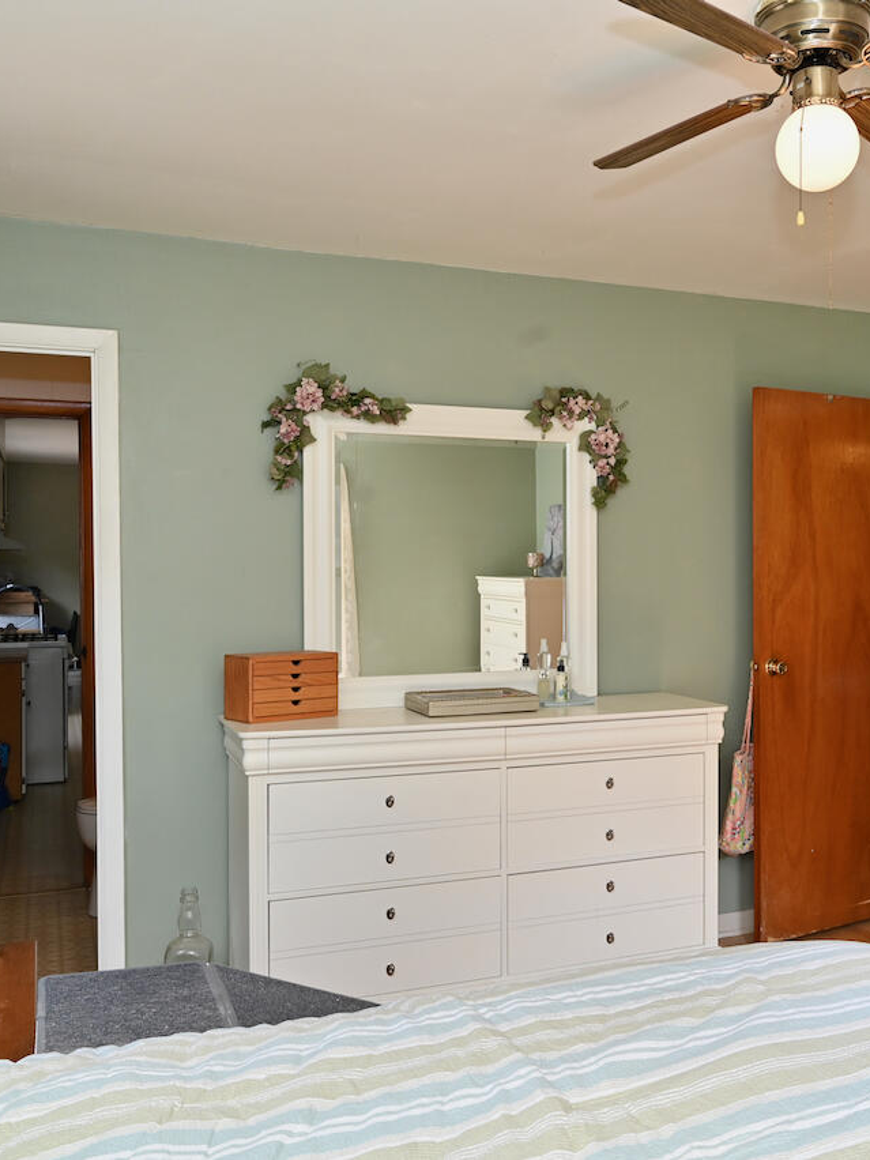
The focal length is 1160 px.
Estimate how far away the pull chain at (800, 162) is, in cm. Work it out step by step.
Edge pixels: (800, 110), (800, 227)
Actual span ≈ 20.5 cm
Span in pixels = 227 − 110 = 117 px
Distance = focal length × actual span ÷ span in pixels = 1160 × 20.5 ÷ 117 = 203.2 cm
